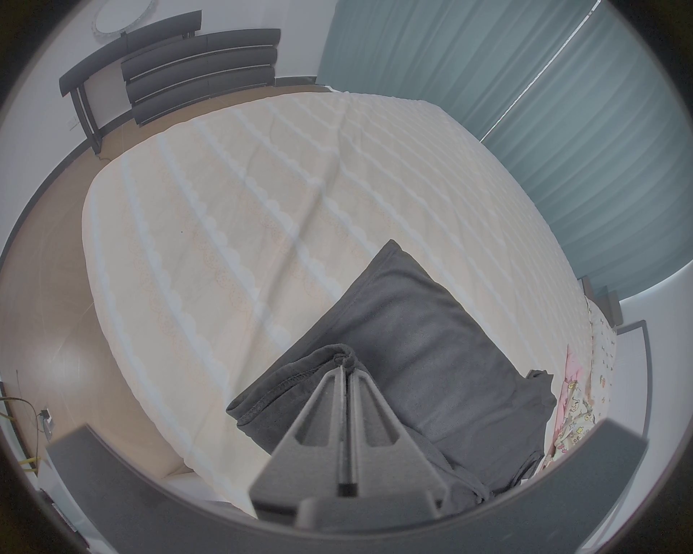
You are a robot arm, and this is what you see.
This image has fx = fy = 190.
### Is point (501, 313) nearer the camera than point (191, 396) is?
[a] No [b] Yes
[a] No

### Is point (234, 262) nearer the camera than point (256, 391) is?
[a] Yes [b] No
[b] No

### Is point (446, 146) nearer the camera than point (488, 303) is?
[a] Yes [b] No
[b] No

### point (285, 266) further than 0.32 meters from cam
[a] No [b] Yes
[a] No

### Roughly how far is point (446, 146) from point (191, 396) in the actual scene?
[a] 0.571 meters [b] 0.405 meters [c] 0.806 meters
[c] 0.806 meters

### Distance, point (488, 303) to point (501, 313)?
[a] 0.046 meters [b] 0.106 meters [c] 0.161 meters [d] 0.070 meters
[a] 0.046 meters

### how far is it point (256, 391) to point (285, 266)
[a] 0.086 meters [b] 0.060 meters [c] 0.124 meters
[c] 0.124 meters

